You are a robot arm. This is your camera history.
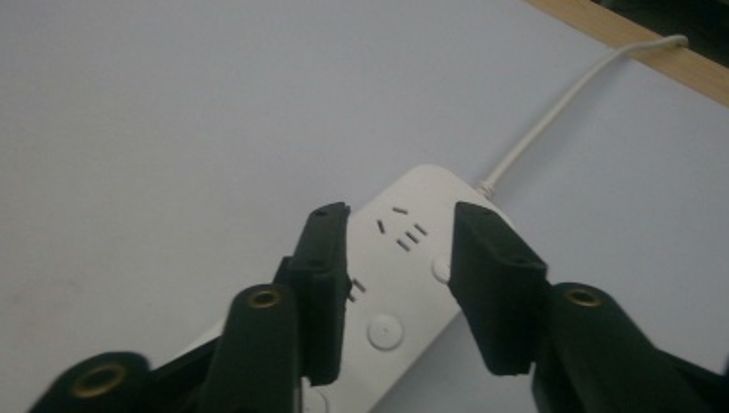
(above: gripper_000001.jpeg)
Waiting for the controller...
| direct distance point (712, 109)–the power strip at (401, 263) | 298 mm |
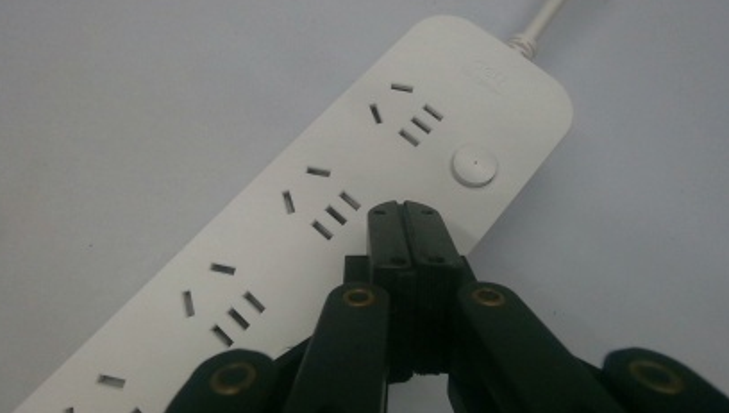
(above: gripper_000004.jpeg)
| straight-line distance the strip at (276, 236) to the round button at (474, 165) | 67 mm |
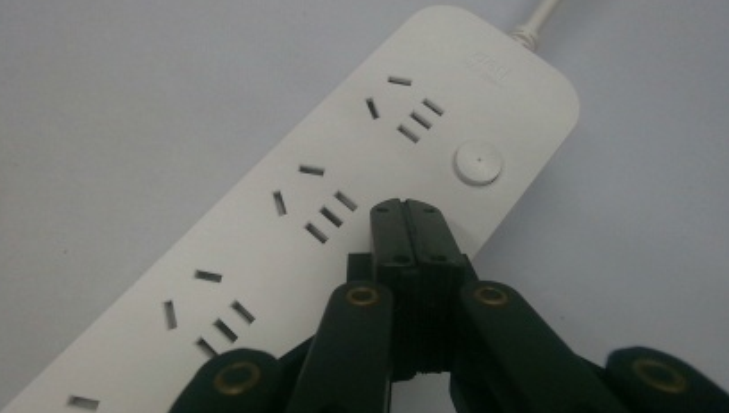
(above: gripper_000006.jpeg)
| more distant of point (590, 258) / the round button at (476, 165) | point (590, 258) |
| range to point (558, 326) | 137 mm |
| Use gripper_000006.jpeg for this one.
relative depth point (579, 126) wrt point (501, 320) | 97 mm |
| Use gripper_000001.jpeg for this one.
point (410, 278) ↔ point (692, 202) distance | 210 mm |
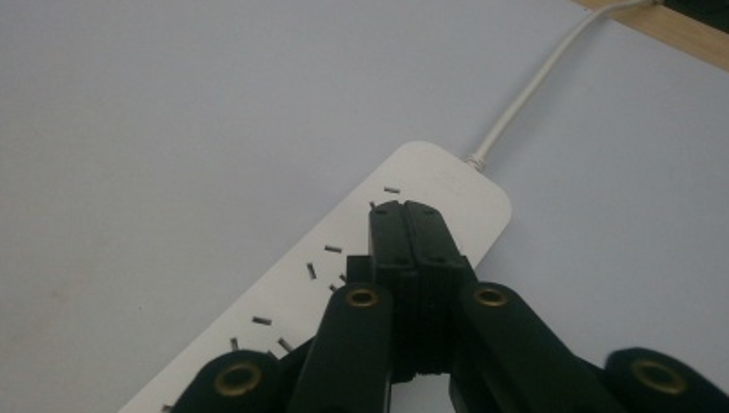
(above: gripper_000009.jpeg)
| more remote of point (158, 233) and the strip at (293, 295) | point (158, 233) |
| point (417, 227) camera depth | 95 mm |
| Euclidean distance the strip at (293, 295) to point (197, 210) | 87 mm |
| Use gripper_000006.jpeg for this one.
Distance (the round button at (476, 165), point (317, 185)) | 48 mm |
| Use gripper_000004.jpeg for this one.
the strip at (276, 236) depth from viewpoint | 120 mm |
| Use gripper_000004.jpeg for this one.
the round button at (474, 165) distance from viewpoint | 125 mm |
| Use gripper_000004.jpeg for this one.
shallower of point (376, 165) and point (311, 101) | point (376, 165) |
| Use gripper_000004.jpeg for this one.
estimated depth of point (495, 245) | 152 mm |
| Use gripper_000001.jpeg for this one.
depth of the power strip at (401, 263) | 180 mm |
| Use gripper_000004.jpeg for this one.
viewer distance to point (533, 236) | 153 mm |
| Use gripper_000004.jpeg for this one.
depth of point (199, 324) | 112 mm |
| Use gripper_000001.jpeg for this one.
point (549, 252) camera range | 226 mm |
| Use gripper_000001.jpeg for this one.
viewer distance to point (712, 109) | 304 mm |
